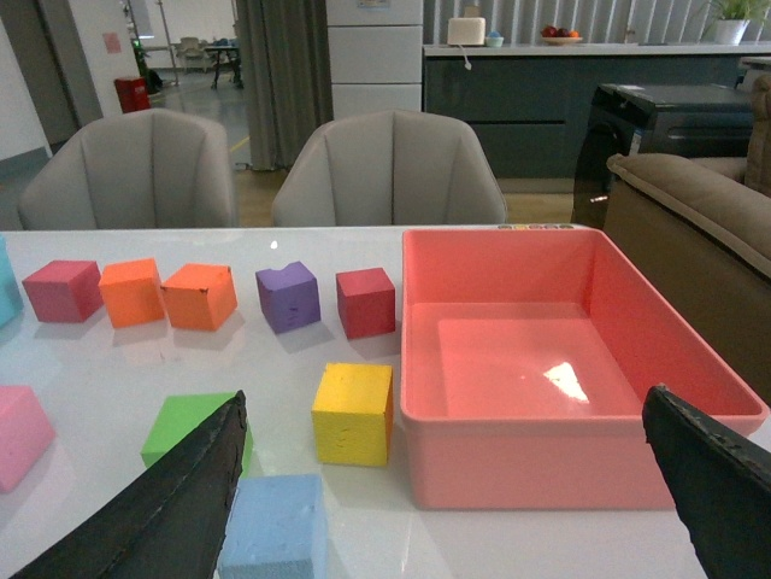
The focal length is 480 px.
Relative to the end effector, the rough blue block at pixel (275, 526) falls on the left.
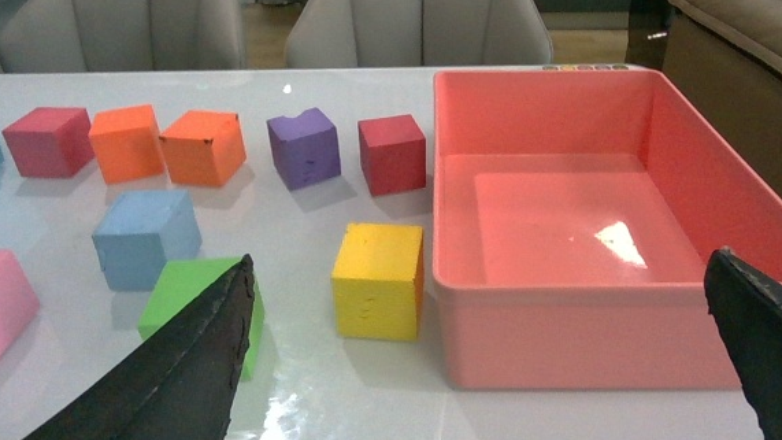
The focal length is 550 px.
Relative to the end effector, the pink bin at pixel (619, 339) falls on the right.
